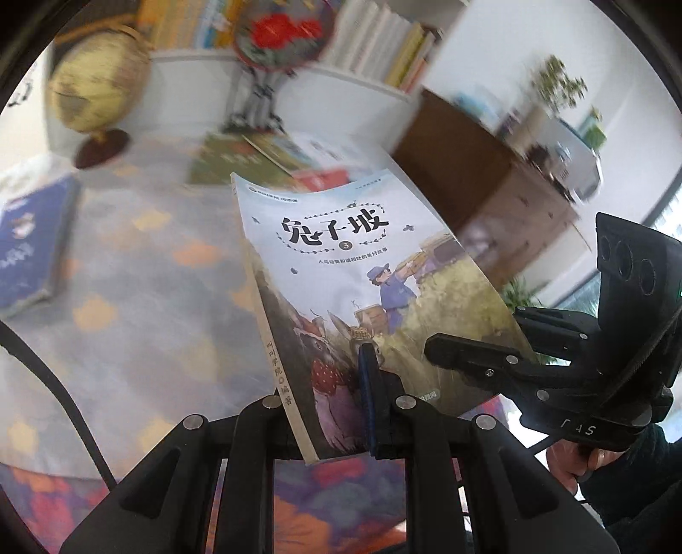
distance from camera to the spot at (447,206) (centimetres) = 62
the spot at (227,375) camera distance (centimetres) = 22
the spot at (563,286) to the spot at (529,418) depth separation (centimetres) = 118
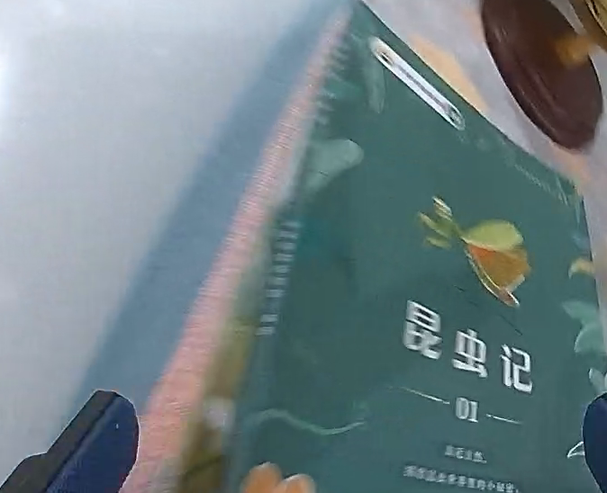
distance from camera to the spot at (555,407) (centimetres) = 20
the spot at (172,319) camera distance (centimetres) = 15
the spot at (533,141) to the spot at (399,67) depth separation (centimetres) = 10
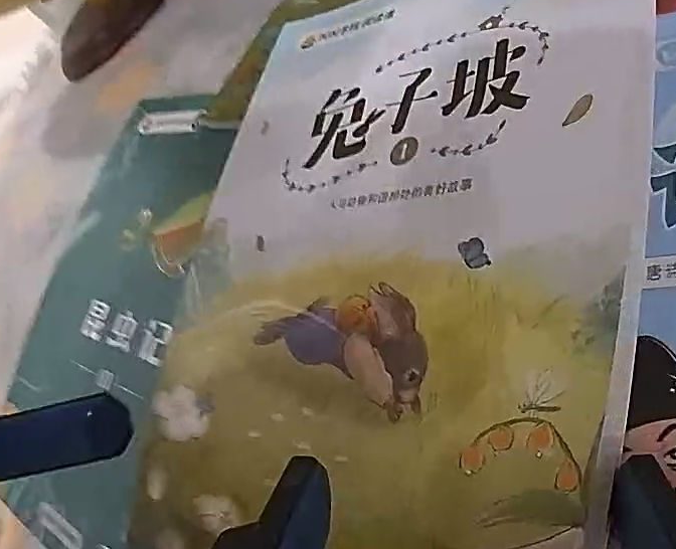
distance from camera to the spot at (549,69) (centimetres) = 16
the spot at (25,100) camera distance (centimetres) = 52
the spot at (83,224) to the spot at (298,389) depth separation (centimetres) = 14
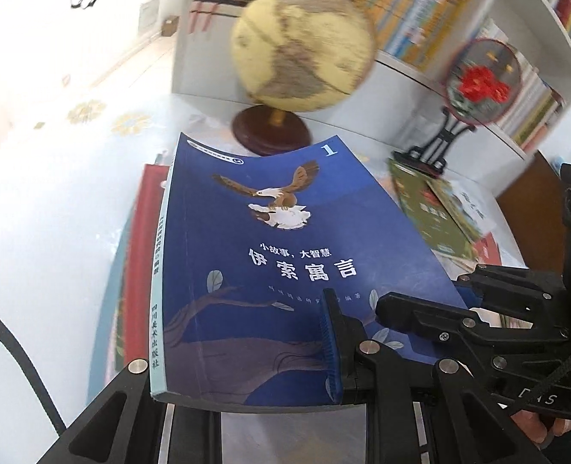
distance from camera to the spot at (311,406) (centimetres) = 9
the spot at (265,279) camera distance (centimetres) = 13
the spot at (309,47) to the spot at (424,356) depth separation (centimetres) = 11
